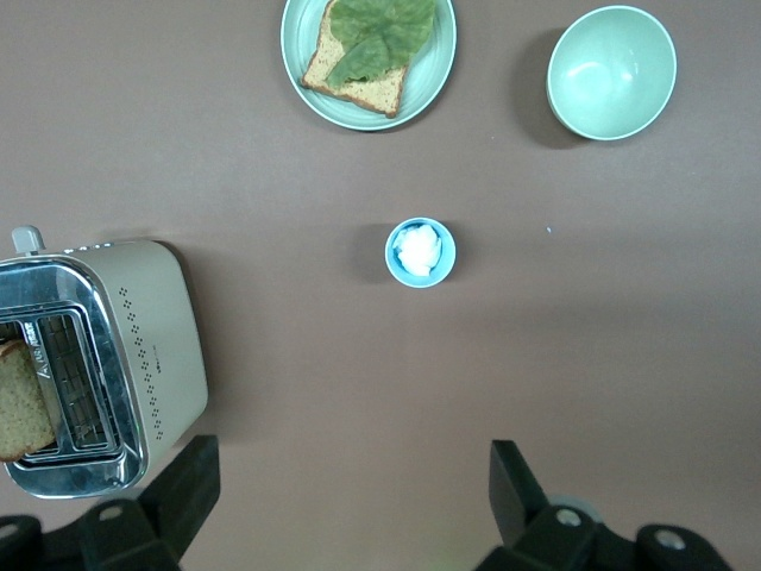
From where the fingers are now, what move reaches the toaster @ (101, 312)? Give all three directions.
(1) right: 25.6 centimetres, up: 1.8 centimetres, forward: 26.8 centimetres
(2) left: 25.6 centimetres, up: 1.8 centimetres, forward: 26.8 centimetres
2

